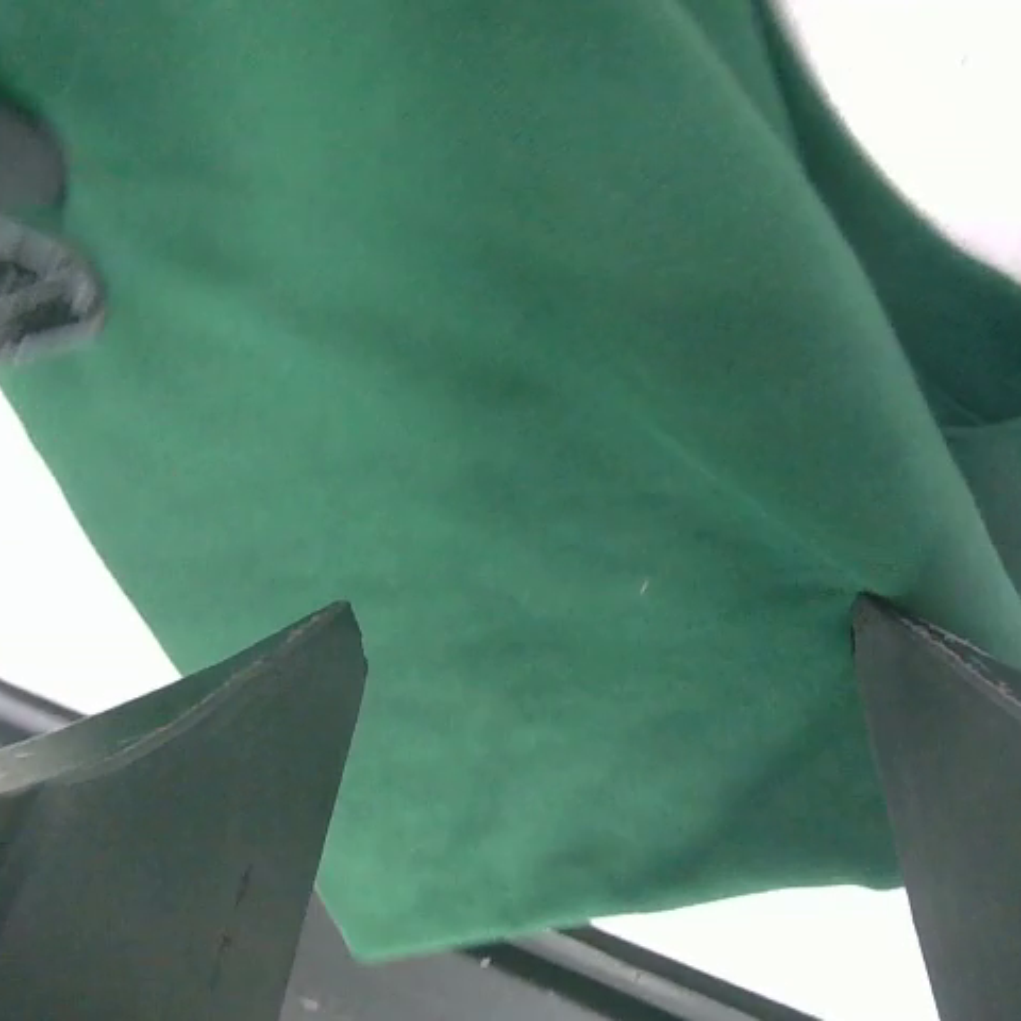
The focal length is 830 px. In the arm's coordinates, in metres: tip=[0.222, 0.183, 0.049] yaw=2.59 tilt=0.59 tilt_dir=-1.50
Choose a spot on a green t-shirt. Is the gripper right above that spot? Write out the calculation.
Green t-shirt: at (532, 339)
Where the gripper would land: (653, 554)
Error right in the picture ≈ -0.026 m
Error up in the picture ≈ 0.043 m
Picture right, in the arm's axes = (cos(yaw), sin(yaw)) = (cos(2.59), sin(2.59)) = (-0.852, 0.524)
Picture up, in the arm's axes = (-sin(yaw), cos(yaw)) = (-0.524, -0.852)
Move = error right × picture right + error up × picture up = -0.026 × (-0.852, 0.524) + 0.043 × (-0.524, -0.852) = (0.000, -0.050) m
Target = tip + move = (0.222, 0.183) + (0.000, -0.050) = (0.222, 0.133) m
Length of the move = √(0.000² + (-0.050)²) = 0.050 m
Lined up (within 0.02 m)? 0.050 ≥ 0.02, so no
